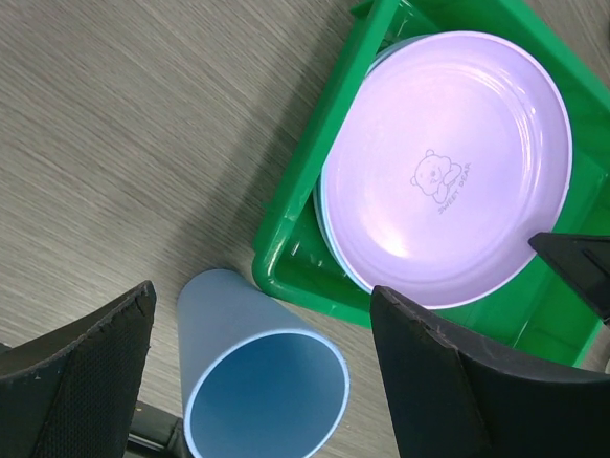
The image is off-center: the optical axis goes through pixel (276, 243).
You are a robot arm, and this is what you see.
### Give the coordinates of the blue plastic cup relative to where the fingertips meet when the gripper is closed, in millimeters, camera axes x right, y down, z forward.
-2, 70, 114

